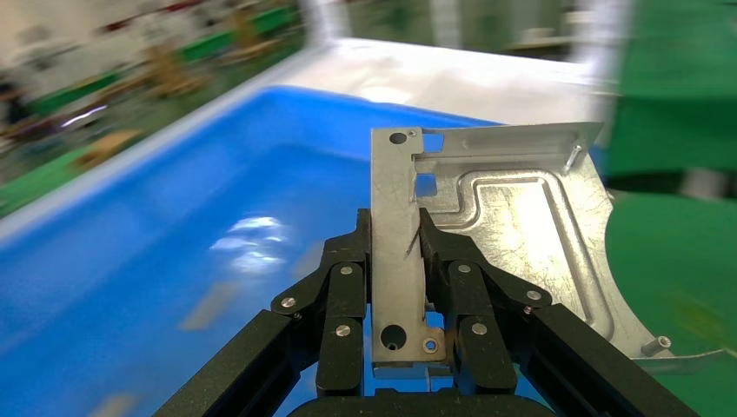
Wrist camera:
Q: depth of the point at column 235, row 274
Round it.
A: 15 in
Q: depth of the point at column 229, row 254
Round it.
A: 16 in
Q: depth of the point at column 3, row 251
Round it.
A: 13 in
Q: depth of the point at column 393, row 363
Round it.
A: 5 in
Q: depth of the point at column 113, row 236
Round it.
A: 15 in
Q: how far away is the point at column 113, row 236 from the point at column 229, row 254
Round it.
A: 5 in
